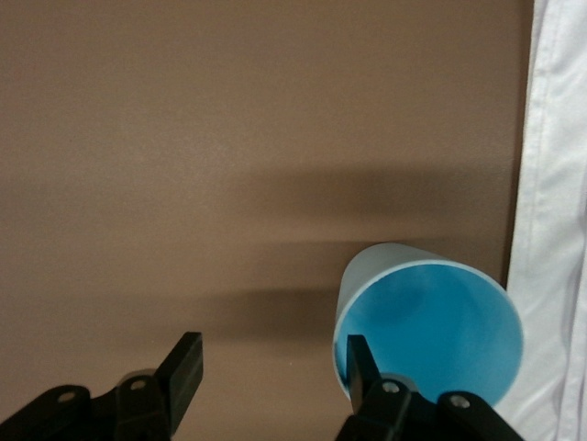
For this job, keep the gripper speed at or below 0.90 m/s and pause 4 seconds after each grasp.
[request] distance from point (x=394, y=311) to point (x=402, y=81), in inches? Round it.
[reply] Approx. 5 inches
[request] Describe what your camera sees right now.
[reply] A cup with a blue interior and a pale outside is on a plain brown surface, with its open end facing the camera. White fabric runs along the right edge. Two black gripper fingers reach in from the bottom, and the right one overlaps the cup's rim.
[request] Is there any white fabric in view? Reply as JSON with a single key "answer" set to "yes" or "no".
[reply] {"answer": "yes"}
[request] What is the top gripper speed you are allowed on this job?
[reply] The top gripper speed allowed is 0.90 m/s.
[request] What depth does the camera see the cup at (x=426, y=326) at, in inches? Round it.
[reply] Approx. 8 inches
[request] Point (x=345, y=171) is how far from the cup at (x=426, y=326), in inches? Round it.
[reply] Approx. 4 inches
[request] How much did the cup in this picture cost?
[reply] I can't tell from the photo what the cup cost.
